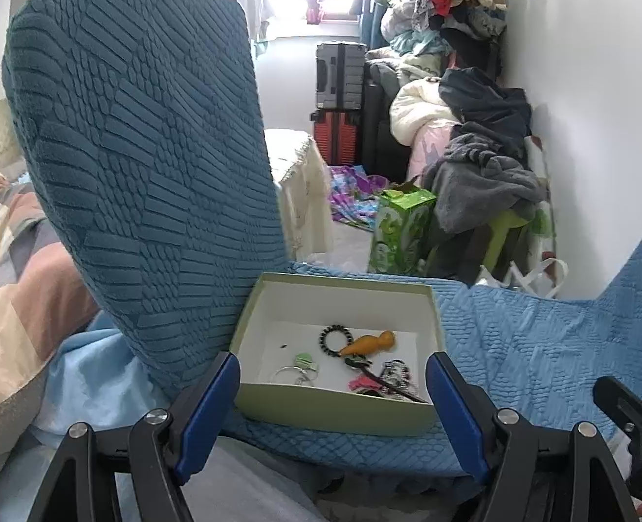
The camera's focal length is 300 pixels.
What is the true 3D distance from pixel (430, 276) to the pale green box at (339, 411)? 0.898 metres
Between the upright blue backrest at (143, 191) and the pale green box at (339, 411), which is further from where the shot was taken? the pale green box
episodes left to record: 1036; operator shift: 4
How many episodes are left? 1036 episodes
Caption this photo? A robot gripper faces an open box of small trinkets on a blue quilted seat.
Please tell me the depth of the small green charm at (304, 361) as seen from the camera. 0.427 metres
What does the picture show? It shows a cluttered room where an open box holding a few small items sits on a blue quilted cover in front of gripper jaws, with suitcases and piled clothes behind.
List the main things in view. Open box of trinkets, blue quilted cover, suitcases, clothes pile, green bag, gripper jaws
